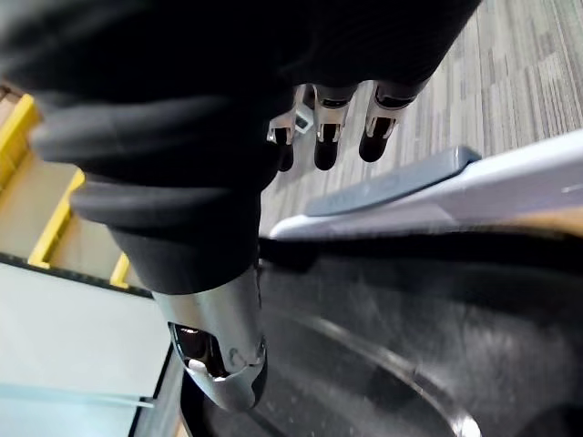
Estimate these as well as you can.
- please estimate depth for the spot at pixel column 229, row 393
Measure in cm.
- Close to 8.6cm.
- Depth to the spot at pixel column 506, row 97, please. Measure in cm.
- I'd estimate 66.9cm.
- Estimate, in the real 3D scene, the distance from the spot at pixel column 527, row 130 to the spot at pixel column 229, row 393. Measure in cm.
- I get 80.5cm.
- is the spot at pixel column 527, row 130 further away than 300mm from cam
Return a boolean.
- true
